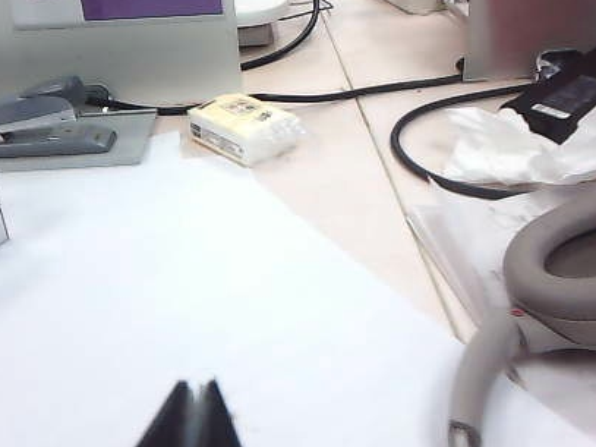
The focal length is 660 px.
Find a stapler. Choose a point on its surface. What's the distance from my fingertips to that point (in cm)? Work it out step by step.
Where the fingertips would meet: pixel (195, 390), depth ~ 9.6 cm
Stapler: pixel (38, 122), depth ~ 53.3 cm
Ahead = object depth - fingertip depth = 53.3 - 9.6 = 43.7 cm
Right of the fingertips ~ -16.6 cm
Down from the fingertips ~ -4.4 cm
Straight-line distance = sqrt(ahead**2 + right**2 + down**2) = sqrt(43.7**2 + (-16.6)**2 + (-4.4)**2) = 47.0 cm
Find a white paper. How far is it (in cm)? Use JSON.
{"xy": [155, 273], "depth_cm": 39.7}
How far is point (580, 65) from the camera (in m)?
0.56
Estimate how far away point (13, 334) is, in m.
0.36
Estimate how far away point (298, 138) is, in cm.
51.9
